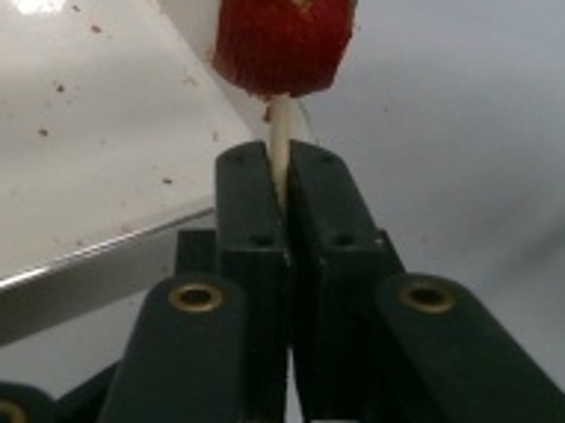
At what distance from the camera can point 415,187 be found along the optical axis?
0.725ft

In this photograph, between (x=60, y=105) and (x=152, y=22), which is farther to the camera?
(x=152, y=22)

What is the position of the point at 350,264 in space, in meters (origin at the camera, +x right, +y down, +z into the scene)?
(0.008, 0.006, 0.077)

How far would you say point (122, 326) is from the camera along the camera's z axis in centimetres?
14.4

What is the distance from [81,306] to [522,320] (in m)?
0.134

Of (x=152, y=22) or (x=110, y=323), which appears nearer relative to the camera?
(x=110, y=323)

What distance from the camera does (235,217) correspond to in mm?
84

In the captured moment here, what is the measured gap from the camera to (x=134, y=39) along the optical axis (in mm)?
195

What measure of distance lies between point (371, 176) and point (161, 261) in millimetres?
85

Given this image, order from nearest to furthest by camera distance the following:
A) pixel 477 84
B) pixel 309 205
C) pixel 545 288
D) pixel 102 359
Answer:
pixel 309 205 → pixel 102 359 → pixel 545 288 → pixel 477 84

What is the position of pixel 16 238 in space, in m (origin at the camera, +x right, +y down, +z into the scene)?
(-0.060, 0.006, 0.140)

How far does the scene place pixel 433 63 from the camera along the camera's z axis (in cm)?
27.5

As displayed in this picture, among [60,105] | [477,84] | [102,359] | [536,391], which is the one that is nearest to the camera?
[536,391]

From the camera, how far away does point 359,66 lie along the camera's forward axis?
24.9cm

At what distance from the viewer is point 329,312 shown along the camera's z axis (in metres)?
0.077

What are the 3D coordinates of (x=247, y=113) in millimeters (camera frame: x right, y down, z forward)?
(-11, -30, 196)

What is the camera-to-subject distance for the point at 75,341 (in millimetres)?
137

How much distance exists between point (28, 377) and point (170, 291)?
0.238ft

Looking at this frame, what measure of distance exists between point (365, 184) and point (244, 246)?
0.447 ft

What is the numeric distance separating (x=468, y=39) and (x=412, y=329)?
0.864 feet

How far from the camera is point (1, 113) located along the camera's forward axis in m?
0.156

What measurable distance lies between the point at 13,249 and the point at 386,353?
9.9 centimetres

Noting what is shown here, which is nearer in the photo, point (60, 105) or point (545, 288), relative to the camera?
point (60, 105)
